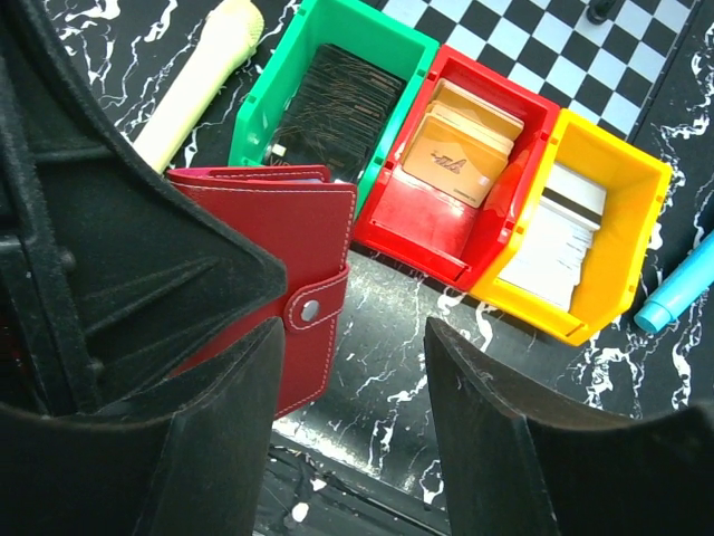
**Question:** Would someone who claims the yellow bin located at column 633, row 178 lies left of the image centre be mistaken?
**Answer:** yes

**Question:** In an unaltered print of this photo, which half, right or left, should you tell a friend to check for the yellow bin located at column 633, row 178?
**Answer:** right

